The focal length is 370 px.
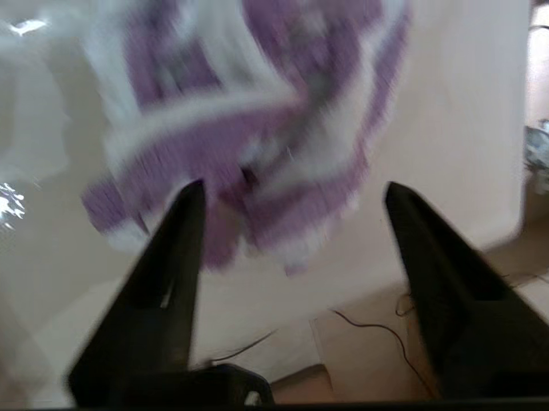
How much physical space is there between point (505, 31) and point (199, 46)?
0.185m

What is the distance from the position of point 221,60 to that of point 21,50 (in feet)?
0.324

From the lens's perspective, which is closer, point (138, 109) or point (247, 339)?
point (138, 109)

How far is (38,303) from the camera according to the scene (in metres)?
0.216

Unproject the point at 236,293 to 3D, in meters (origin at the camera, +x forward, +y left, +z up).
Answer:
(0.241, 0.025, -0.058)

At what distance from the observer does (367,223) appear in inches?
9.59

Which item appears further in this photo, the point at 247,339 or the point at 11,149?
the point at 247,339

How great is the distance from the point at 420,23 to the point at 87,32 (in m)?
0.172

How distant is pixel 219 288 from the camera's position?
0.238 metres

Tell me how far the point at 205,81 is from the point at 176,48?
0.054ft

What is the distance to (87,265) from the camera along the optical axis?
0.710 feet

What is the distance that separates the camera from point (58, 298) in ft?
0.717

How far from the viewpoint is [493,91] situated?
22.8 centimetres

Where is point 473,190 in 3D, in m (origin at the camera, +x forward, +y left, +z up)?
(0.254, -0.138, 0.010)

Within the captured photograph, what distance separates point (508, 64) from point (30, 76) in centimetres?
26.4

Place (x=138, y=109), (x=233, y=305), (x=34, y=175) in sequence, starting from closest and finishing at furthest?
(x=138, y=109) → (x=34, y=175) → (x=233, y=305)

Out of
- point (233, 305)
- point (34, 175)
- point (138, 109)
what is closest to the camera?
point (138, 109)

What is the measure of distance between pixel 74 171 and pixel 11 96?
0.144ft

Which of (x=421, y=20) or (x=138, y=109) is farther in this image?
(x=421, y=20)

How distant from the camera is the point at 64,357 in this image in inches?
9.21

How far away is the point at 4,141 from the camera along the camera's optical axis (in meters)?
0.180

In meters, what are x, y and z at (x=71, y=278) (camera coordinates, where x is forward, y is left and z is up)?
(0.216, 0.120, -0.043)

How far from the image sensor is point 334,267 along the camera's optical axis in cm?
25.0
